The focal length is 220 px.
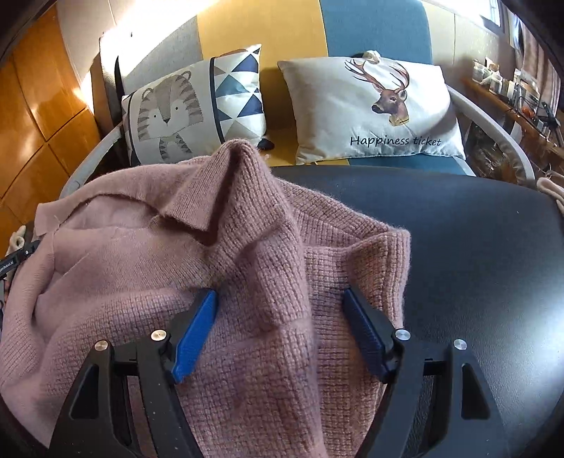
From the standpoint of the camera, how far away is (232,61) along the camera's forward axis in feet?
1.417

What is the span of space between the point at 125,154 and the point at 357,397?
97.2 centimetres

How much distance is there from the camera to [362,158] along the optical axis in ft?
1.612

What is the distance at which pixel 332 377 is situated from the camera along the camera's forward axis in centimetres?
8.1

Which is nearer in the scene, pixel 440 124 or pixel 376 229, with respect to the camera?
pixel 376 229

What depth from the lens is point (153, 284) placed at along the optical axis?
105 mm

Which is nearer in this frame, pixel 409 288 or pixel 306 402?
pixel 306 402

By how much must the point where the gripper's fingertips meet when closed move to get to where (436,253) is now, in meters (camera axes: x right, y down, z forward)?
(0.116, -0.023, 0.000)

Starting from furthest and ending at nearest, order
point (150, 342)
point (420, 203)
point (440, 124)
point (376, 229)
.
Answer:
point (440, 124), point (420, 203), point (376, 229), point (150, 342)

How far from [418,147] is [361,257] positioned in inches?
21.00

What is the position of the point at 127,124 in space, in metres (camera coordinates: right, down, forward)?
(-0.506, -0.374, 0.527)

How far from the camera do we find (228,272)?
0.112 m

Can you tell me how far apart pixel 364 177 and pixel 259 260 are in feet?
0.448

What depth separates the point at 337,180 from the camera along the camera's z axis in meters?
0.188

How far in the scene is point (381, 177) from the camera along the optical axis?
0.184 metres

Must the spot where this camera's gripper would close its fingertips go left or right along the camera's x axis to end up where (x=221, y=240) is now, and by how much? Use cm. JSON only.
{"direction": "left", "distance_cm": 3.3}

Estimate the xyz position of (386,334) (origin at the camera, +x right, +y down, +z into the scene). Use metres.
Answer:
(0.043, 0.039, 0.072)

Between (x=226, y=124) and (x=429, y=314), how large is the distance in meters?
0.582

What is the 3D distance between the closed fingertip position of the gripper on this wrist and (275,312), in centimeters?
3.6

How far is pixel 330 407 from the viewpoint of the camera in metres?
0.073

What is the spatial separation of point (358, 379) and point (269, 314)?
0.053 metres

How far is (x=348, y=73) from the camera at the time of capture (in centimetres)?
39.9

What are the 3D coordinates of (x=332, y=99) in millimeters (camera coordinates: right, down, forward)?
(126, -319, 423)

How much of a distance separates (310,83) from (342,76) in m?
0.083

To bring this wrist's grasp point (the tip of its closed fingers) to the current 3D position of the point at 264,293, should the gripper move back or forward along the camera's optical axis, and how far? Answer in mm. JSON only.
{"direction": "back", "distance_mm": 31}

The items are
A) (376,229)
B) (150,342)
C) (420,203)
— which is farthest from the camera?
(420,203)
